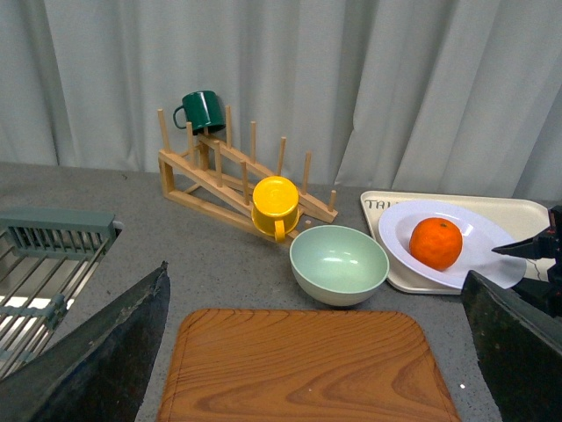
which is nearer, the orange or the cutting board The cutting board
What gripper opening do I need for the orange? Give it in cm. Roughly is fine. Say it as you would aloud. Seven centimetres
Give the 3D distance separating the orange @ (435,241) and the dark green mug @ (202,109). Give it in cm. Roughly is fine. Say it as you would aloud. Forty-seven centimetres
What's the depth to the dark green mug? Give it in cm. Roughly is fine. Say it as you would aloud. Sixty-six centimetres
